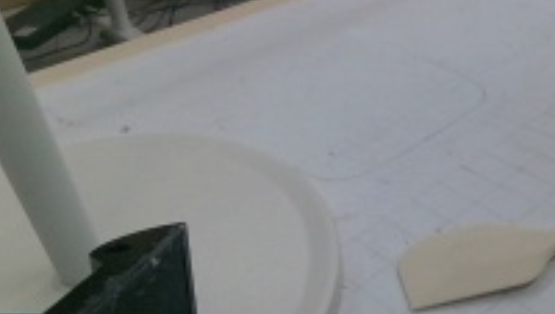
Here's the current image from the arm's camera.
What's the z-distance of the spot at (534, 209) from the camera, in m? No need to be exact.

0.27

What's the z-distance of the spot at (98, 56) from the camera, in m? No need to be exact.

0.48

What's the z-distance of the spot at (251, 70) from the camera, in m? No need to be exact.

0.43

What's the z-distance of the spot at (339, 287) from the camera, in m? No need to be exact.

0.24

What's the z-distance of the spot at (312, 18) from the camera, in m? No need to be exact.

0.50

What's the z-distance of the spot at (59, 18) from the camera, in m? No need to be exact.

2.29

